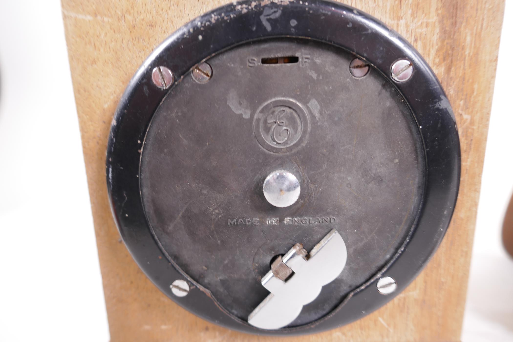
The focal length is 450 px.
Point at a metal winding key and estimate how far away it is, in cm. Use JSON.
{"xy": [299, 281], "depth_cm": 12.1}
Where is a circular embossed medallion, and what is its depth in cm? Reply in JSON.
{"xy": [281, 125], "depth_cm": 11.7}
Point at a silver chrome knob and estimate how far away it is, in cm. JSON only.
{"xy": [281, 188], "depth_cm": 11.5}
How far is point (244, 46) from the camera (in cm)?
11.1
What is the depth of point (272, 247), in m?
0.125
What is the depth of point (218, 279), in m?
0.127
